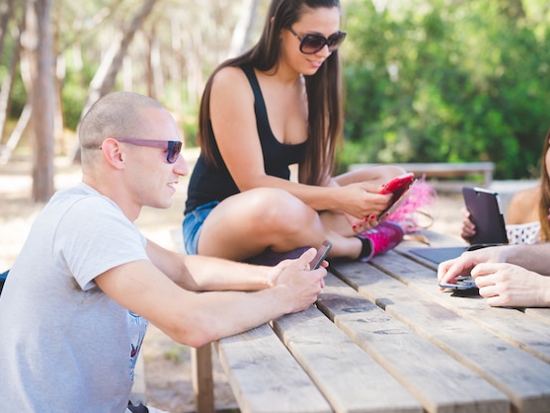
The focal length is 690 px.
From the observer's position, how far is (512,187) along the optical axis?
1007 cm

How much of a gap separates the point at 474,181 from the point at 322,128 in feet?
31.3

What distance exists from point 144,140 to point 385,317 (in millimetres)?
906

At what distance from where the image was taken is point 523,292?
217 centimetres

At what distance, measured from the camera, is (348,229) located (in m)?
3.20

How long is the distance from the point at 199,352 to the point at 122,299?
2.10 metres

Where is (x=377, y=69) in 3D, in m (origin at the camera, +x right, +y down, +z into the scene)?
(2.01, -2.68, 13.61)

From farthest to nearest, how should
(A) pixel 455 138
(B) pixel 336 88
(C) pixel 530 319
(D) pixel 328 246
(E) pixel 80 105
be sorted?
(E) pixel 80 105, (A) pixel 455 138, (B) pixel 336 88, (D) pixel 328 246, (C) pixel 530 319

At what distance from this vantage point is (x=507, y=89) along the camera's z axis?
1284 cm

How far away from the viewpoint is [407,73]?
1347cm

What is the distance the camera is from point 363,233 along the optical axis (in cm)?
320

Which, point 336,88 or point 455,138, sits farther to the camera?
point 455,138

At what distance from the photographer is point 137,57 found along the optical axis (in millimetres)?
46324

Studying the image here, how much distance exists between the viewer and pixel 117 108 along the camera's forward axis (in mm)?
2084

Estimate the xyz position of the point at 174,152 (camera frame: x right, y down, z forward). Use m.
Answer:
(-0.31, -0.17, 2.15)

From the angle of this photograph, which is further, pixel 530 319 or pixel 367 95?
pixel 367 95

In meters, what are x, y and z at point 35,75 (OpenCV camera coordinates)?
(-4.06, -2.22, 11.67)

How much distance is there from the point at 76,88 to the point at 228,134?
35.2 m

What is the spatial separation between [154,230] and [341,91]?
6.47m

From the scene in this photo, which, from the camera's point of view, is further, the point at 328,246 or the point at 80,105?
the point at 80,105

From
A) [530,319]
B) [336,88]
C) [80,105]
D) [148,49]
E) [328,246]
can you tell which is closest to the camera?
[530,319]

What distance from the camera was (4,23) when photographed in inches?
770

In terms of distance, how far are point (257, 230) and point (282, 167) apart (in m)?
0.81
